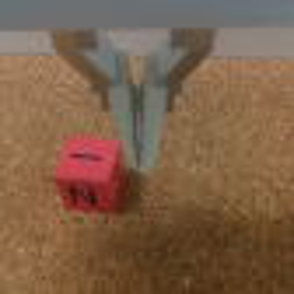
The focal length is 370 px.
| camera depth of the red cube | 9in |
